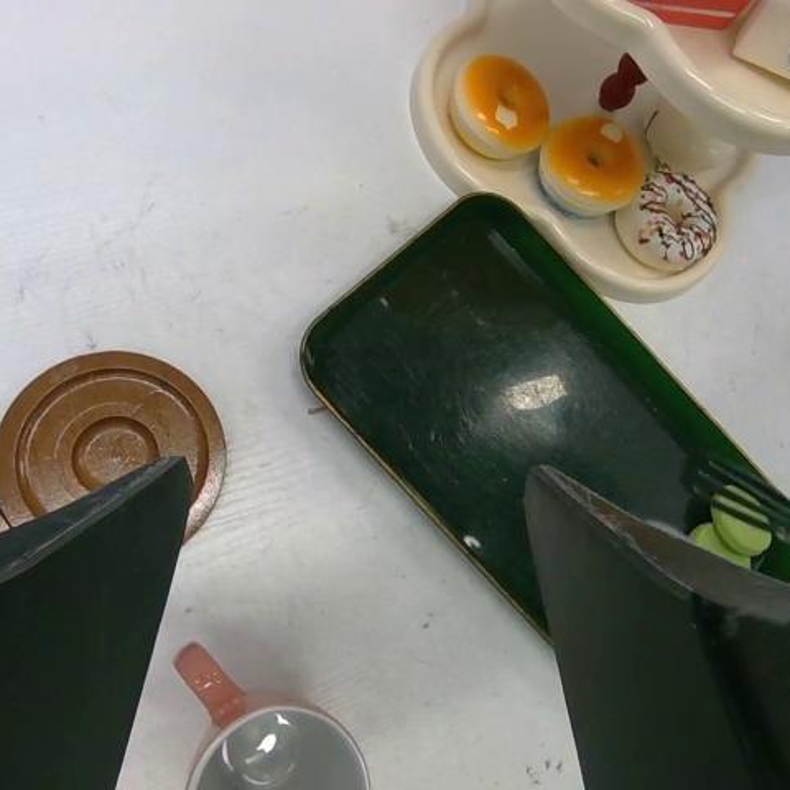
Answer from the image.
If someone pokes the right side of the pink cup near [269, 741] from the camera's perspective, does it slide farther or closer with respect to the white sprinkled donut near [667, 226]? Return JSON.
=> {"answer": "farther"}
To drag a cursor across this photo from the green macaron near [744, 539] to the pink cup, which way would you move the mouse, right or left? Return JSON.
=> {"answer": "left"}
To centre the white sprinkled donut in a zoomed-in view, which direction should the image itself be dragged, right or left? Return JSON.
=> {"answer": "left"}
Turning the photo 90 degrees so its left edge becomes the bottom, would the green macaron be below or above the gripper? Return JSON.
=> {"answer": "above"}
Rebuilding this photo as paper cutout layers, should the white sprinkled donut be placed in front of the pink cup? Return JSON.
=> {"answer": "no"}
